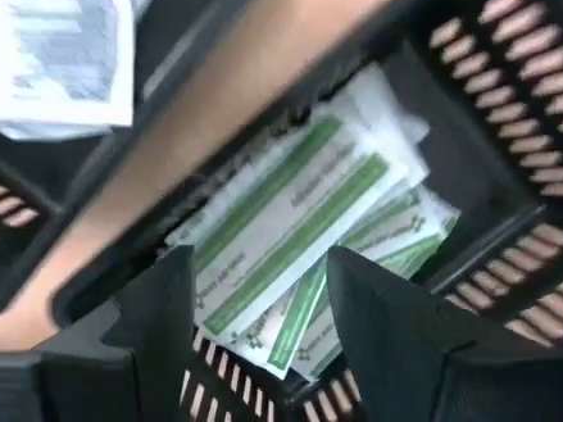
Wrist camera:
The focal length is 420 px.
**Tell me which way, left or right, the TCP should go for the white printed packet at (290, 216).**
Right, judging by the image.

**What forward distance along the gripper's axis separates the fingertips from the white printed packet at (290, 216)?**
3.8 centimeters ahead.

